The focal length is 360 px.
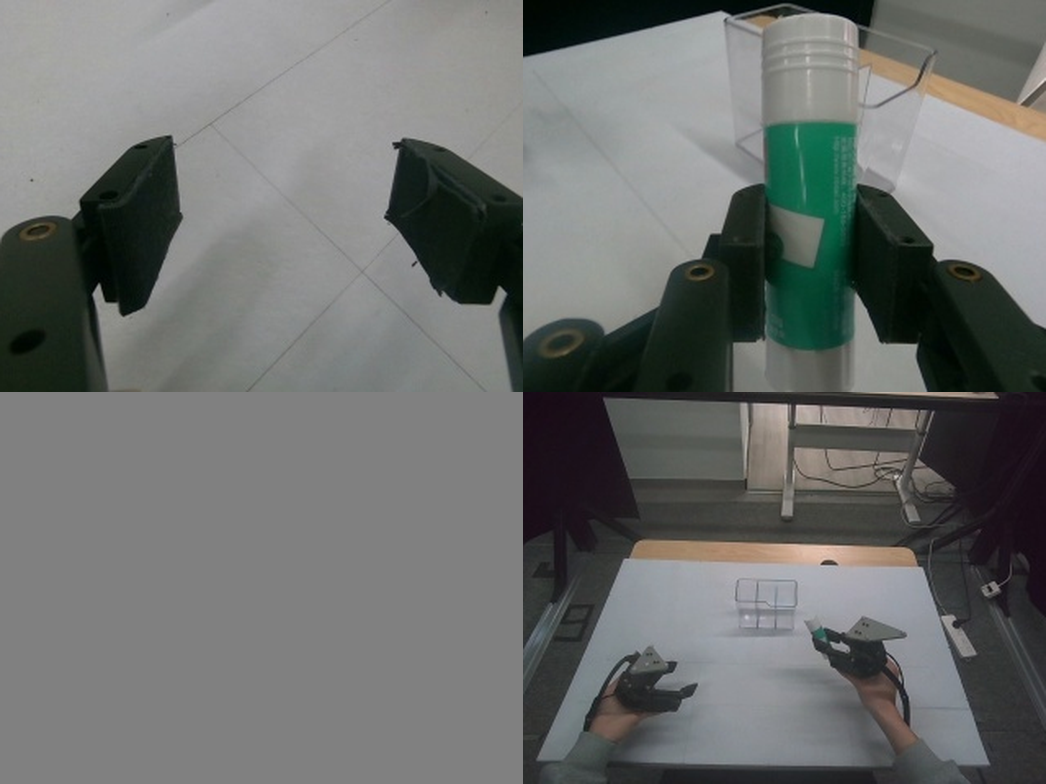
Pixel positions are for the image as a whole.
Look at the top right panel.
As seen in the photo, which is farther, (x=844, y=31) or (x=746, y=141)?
(x=746, y=141)

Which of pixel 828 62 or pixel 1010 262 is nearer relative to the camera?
pixel 828 62

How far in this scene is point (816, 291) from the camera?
9.0 cm

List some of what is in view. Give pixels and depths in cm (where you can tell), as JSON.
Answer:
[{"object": "white table", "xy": [593, 162], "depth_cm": 28.5}, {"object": "clear plastic organizer box", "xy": [889, 88]}, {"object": "green-and-white glue stick", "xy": [810, 212], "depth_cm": 8.9}]

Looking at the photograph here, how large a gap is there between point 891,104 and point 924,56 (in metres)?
0.041

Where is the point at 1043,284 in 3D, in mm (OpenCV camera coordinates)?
(149, 51, 208)

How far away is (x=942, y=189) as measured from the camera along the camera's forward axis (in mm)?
268

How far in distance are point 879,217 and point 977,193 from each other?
0.217 meters

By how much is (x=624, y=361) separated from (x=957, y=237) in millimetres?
220

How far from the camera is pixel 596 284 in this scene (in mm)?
202

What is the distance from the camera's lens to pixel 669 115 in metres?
0.343

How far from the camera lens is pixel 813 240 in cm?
8.9

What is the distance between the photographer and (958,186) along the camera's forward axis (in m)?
0.270

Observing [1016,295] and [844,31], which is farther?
[1016,295]

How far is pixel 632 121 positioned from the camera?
0.333 m

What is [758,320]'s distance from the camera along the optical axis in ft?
0.244

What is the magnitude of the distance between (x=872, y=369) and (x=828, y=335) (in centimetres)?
9.7

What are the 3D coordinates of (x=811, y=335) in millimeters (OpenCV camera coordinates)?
(7, 35, 91)
